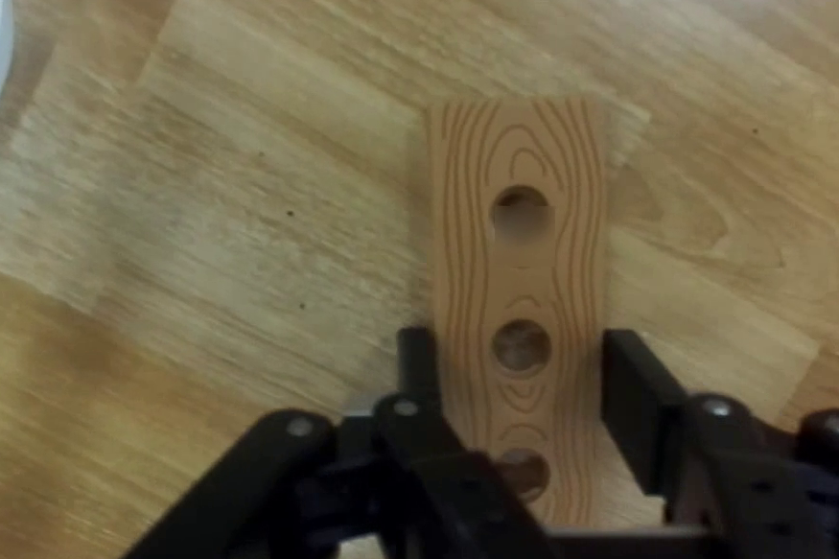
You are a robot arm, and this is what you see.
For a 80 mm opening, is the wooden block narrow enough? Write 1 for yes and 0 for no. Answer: 1
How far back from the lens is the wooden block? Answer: 158 mm
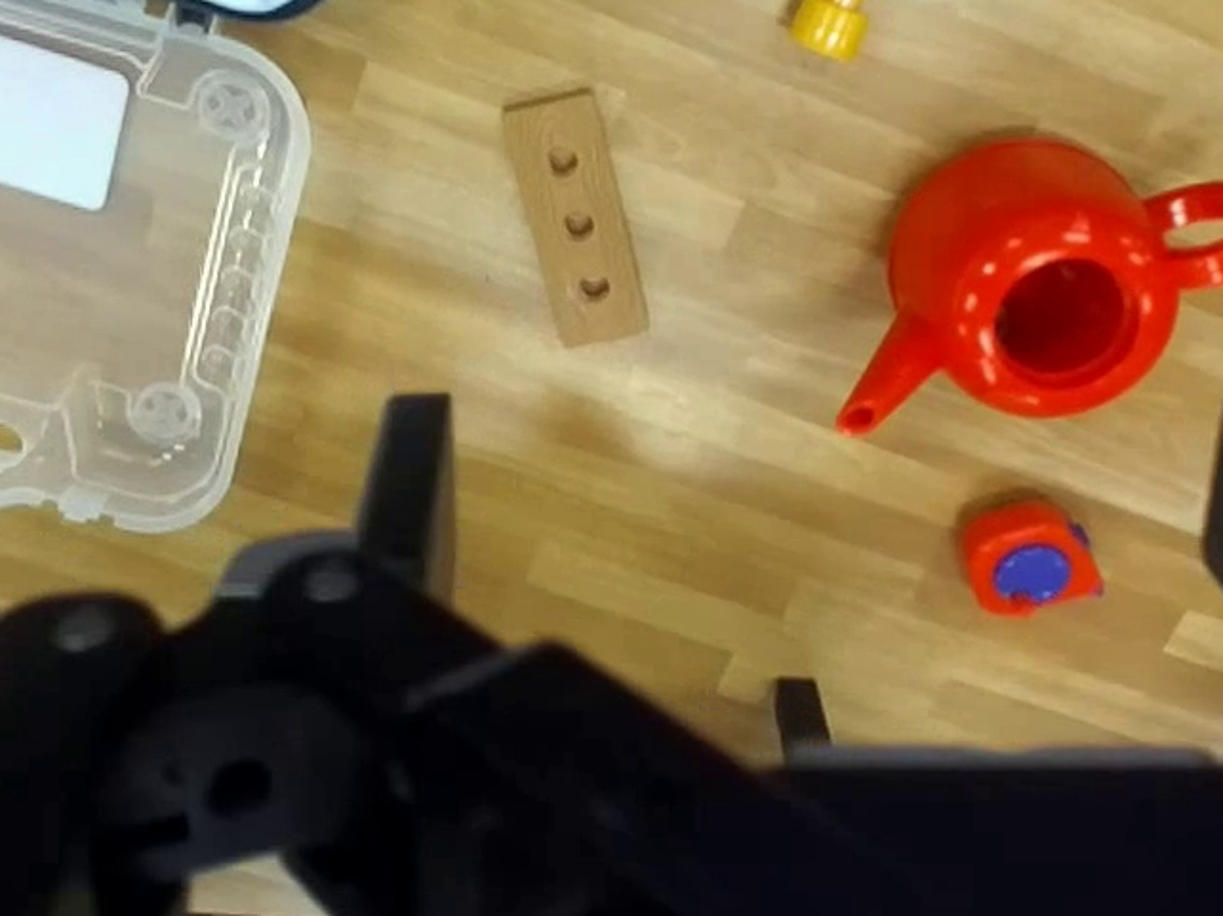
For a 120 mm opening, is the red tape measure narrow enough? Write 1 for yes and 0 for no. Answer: 1
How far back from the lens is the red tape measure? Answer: 632 mm
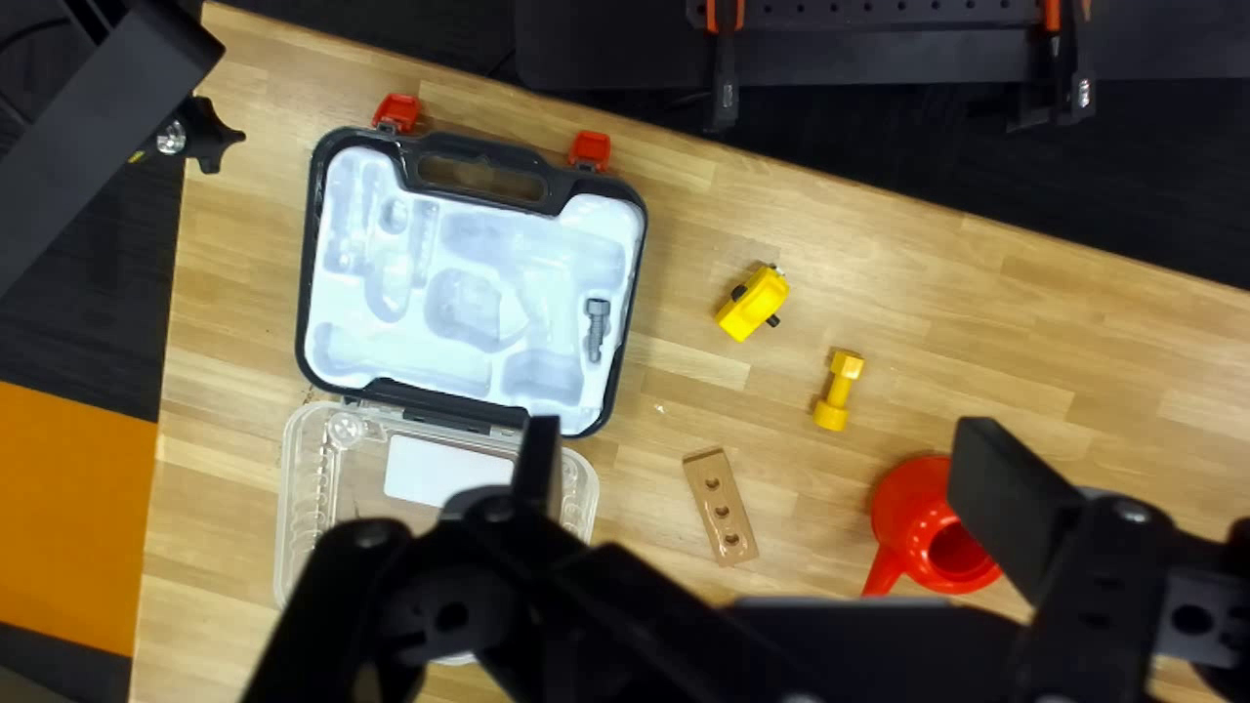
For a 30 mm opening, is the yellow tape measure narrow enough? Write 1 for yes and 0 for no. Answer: 0
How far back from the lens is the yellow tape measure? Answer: 592 mm
